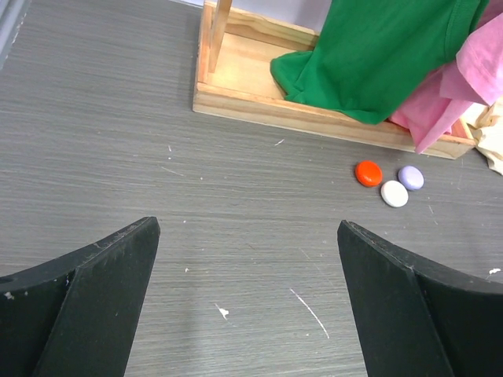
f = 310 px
Input: Estimate the left/right move needed to align the gripper with the orange disc. Measure in cm. Answer in JSON. Positive means right.
Output: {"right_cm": 20.7}
Input: Give the along-axis distance from the fingertip plane to the orange disc. Measure in cm. Answer in JSON.
Output: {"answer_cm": 28.2}
